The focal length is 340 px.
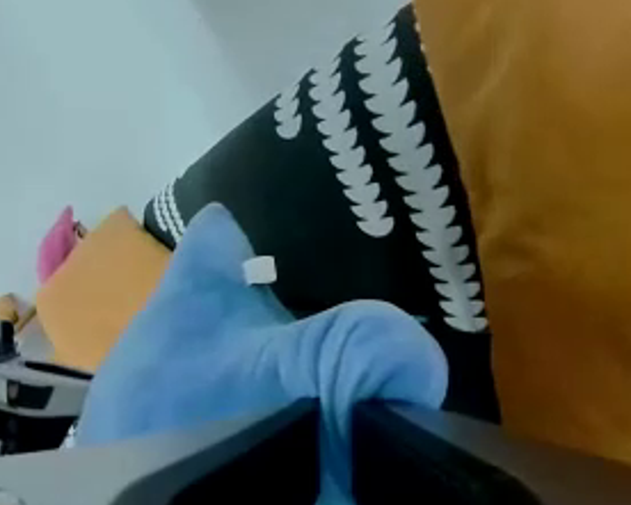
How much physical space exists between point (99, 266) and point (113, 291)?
0.380 ft

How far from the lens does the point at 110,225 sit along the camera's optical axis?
3.130 ft

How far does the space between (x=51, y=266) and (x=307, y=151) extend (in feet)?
4.015

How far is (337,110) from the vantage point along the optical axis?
1.019 ft

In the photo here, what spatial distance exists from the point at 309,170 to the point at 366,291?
15.2 cm

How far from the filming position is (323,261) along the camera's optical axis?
1.396 ft

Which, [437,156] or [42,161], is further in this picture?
[42,161]

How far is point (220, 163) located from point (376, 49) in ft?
1.067

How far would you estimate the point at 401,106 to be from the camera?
10.23 inches

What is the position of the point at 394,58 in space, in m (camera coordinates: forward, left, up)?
(0.247, -0.061, 0.155)

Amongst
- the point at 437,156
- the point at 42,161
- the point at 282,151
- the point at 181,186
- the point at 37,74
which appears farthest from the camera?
the point at 42,161

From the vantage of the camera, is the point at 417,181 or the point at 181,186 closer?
the point at 417,181

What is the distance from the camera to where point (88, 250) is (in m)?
0.912

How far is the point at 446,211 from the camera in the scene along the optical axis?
0.274m

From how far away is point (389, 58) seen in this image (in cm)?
25.1

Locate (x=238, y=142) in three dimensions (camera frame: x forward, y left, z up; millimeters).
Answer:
(461, 107, 150)

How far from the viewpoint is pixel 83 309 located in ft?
2.589

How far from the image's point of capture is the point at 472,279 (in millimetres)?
287

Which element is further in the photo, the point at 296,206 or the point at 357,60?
the point at 296,206

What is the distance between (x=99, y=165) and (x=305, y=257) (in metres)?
0.915

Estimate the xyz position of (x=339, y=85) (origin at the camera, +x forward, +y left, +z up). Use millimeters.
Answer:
(301, -21, 156)

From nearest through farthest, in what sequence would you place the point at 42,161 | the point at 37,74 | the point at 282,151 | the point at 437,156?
the point at 437,156
the point at 282,151
the point at 37,74
the point at 42,161

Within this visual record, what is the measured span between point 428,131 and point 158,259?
2.481ft
